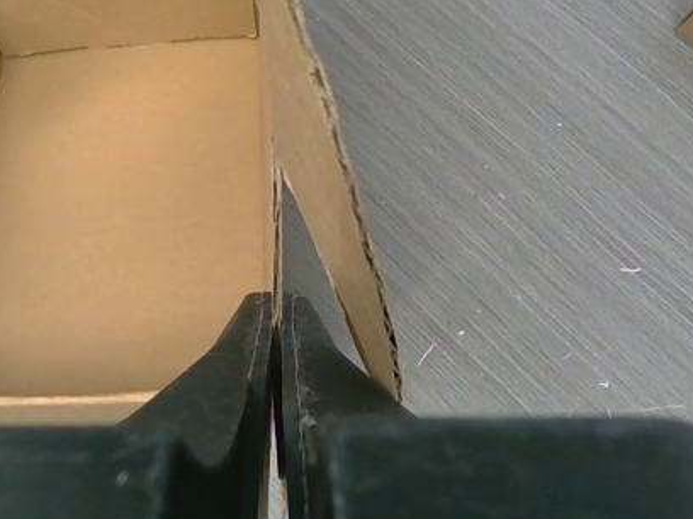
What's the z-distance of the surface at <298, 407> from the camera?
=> approx. 0.085 metres
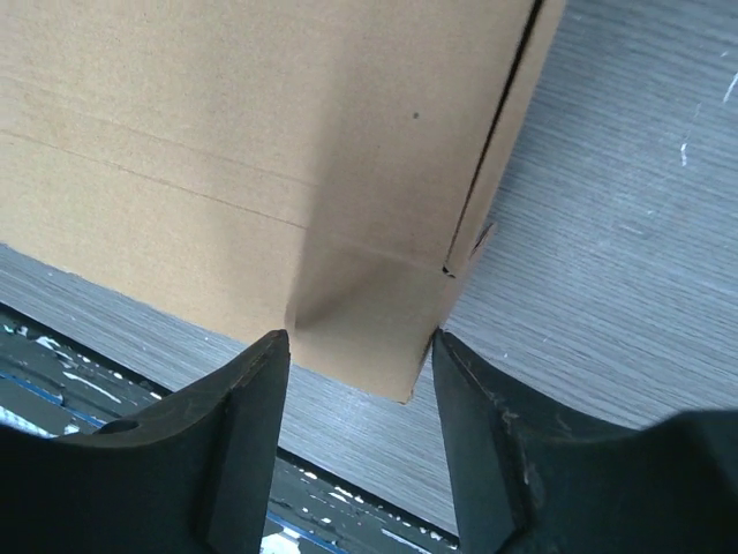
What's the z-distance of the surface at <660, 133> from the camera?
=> approx. 0.155 metres
